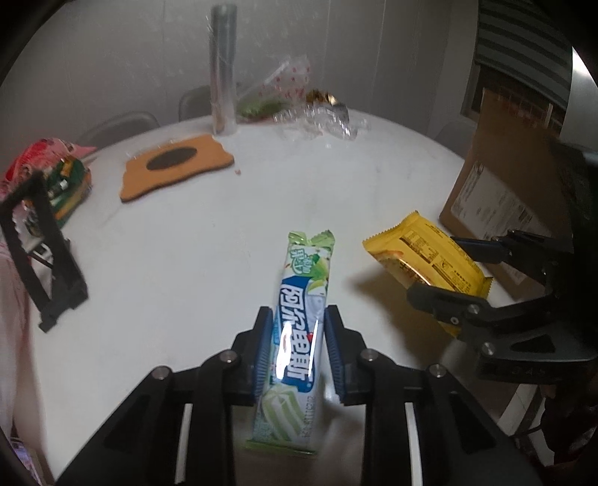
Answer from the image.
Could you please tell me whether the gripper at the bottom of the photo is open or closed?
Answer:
Partly open, around a packet
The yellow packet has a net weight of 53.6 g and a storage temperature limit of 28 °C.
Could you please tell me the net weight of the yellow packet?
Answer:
The yellow packet has a net weight of 53.6 g.
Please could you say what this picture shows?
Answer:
It shows black robotic grippers handling snack-like packets over a pale table, with a cardboard box and other items around it.
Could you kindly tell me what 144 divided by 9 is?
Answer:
144 divided by 9 is 16.
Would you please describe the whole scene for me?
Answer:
A pale table stands in a room with light walls, and a black gripper reaches in from the bottom around a long green, white and blue packet. On the right, another black gripper is by a yellow packet, with a cardboard box behind it. Further back are a brown flat piece with a dark oval, a tall shiny cylinder and some clear plastic wrapping.
What's the range from the camera to the white round table at (209,231), in centimetres? Roughly is fine.
Answer:
22 centimetres
does the camera sit more than 10 centimetres from the metallic cylinder at (223,71)
True or false?
Answer:
true
